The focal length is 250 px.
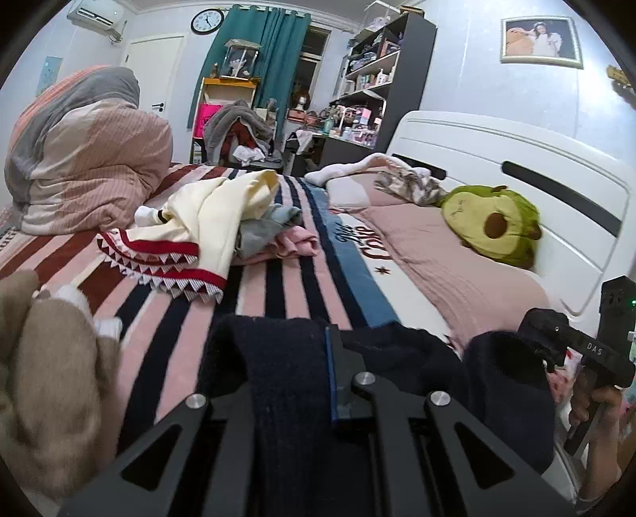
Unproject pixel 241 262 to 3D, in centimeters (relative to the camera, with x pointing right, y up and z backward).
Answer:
(-13.1, 1.1, -41.9)

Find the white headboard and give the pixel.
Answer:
[517, 159]

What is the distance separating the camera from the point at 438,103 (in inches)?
44.45

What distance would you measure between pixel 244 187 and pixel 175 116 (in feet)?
9.435

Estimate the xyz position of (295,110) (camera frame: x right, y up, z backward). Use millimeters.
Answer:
(-248, 1902, -2478)

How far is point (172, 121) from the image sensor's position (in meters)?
2.142

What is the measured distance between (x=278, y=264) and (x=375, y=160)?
0.840 meters

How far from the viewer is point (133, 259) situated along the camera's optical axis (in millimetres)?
312

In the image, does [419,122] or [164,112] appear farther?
[164,112]

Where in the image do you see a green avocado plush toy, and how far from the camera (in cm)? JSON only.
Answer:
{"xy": [493, 227], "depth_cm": 56.5}

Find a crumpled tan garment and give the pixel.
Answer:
(52, 382)

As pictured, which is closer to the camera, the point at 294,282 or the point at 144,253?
the point at 144,253

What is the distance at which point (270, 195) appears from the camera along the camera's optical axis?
399mm

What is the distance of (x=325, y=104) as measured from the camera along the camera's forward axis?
250.0 centimetres

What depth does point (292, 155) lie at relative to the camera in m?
2.401

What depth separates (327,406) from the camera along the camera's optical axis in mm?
73

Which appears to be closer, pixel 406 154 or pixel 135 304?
pixel 135 304

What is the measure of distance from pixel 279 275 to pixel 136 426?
338 mm

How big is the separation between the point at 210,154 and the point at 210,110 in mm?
819

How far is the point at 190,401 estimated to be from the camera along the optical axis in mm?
63

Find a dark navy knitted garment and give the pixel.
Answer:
(402, 358)
